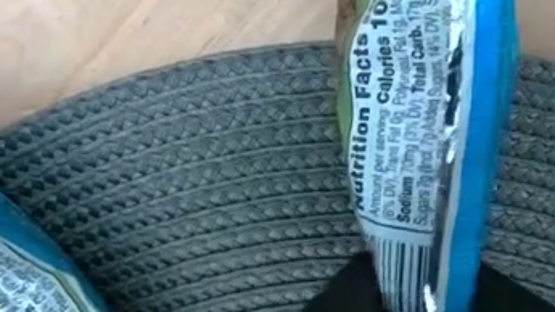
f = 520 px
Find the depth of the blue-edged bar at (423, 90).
Roughly 7.5 centimetres.

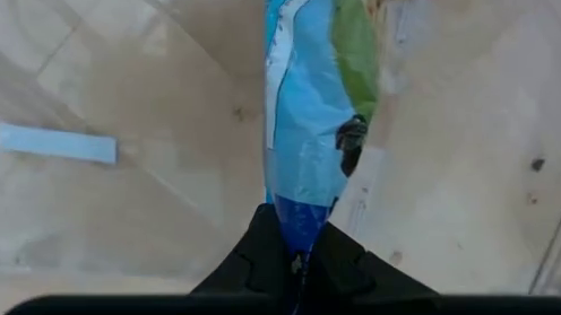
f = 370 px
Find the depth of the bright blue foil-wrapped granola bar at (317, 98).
Roughly 7.3 centimetres.

